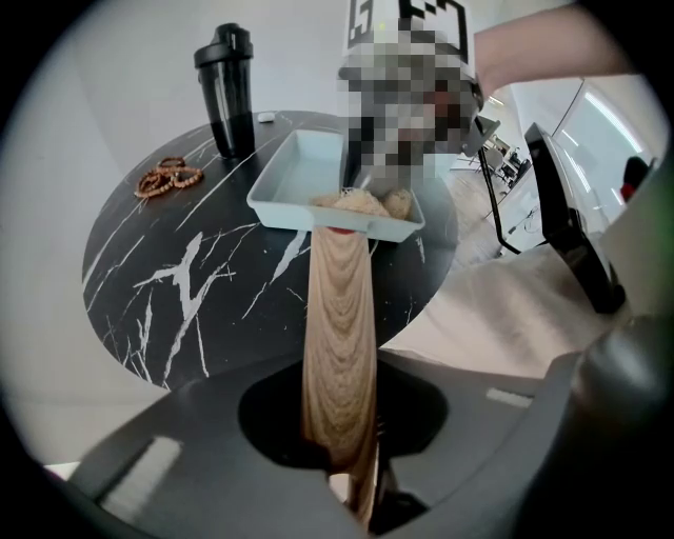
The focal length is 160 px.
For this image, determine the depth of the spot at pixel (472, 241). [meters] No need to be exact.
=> roughly 1.23 meters
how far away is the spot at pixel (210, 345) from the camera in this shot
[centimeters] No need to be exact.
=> roughly 9 centimeters
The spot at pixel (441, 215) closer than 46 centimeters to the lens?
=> yep
